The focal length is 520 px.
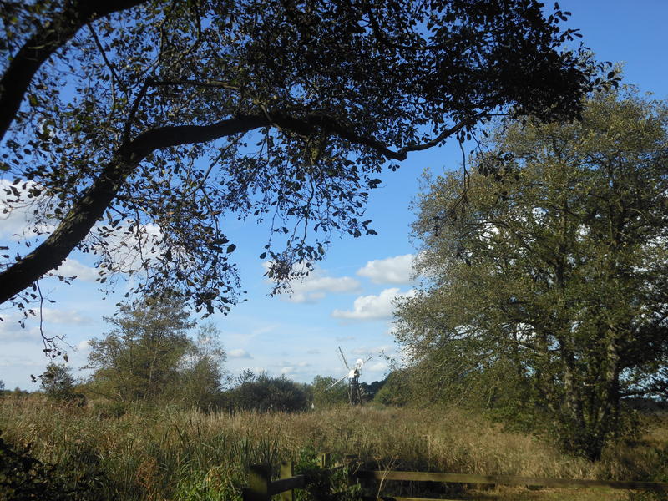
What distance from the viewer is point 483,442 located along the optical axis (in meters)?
14.0

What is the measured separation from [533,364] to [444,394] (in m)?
2.85

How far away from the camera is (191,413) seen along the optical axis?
10781 millimetres

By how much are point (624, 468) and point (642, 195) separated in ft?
24.4

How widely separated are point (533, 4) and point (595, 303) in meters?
9.34

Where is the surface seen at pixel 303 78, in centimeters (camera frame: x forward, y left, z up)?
(734, 43, 241)

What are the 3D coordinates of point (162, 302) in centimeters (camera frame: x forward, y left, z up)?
(764, 251, -76)

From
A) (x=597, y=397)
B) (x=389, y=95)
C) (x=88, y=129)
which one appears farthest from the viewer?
(x=597, y=397)

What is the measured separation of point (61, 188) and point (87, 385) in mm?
24780

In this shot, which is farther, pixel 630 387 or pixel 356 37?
pixel 630 387

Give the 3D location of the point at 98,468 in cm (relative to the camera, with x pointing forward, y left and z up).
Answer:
(768, 346, -321)

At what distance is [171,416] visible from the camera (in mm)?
9648

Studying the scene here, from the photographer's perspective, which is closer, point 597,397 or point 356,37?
point 356,37

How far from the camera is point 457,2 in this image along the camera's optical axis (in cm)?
696

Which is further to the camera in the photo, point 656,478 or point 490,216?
point 490,216

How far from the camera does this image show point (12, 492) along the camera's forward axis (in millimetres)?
4633

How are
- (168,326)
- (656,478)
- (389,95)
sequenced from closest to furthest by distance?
1. (389,95)
2. (656,478)
3. (168,326)

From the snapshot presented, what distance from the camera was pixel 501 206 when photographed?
15117 millimetres

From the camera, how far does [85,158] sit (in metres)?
6.17

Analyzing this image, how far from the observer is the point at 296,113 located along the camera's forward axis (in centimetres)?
733

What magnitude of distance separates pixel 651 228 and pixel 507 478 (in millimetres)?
10145

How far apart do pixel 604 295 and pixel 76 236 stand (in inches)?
490

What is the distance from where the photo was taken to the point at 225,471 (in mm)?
7340
